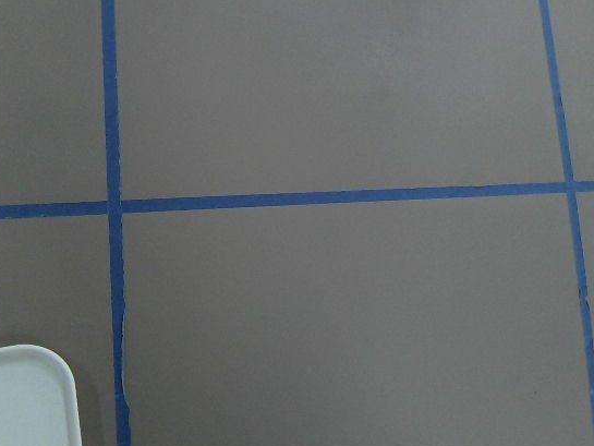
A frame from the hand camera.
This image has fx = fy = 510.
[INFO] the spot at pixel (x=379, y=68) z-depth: 43.6 cm
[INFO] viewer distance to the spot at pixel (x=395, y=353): 41.6 cm
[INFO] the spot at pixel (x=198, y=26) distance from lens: 40.5 cm
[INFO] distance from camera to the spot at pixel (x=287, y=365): 39.6 cm
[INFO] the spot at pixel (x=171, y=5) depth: 40.1 cm
